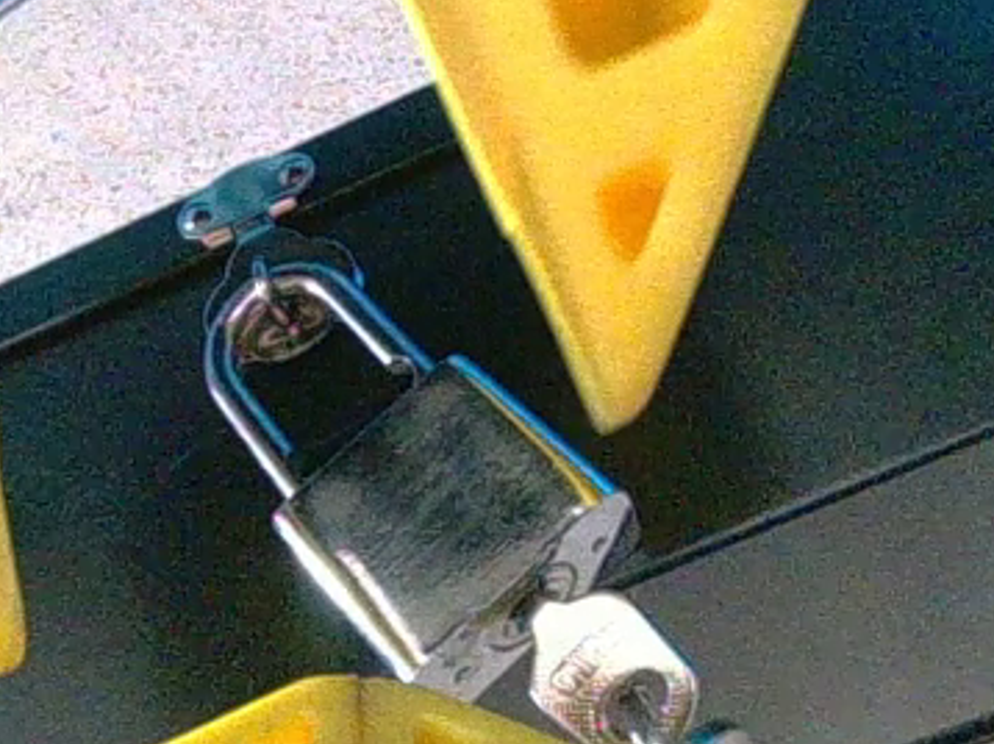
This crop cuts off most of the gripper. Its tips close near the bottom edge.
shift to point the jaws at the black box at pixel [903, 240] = Right by 0.06 metres, up by 0.02 metres.
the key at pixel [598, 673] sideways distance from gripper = Right by 0.02 metres.
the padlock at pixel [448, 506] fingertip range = 0.03 metres.
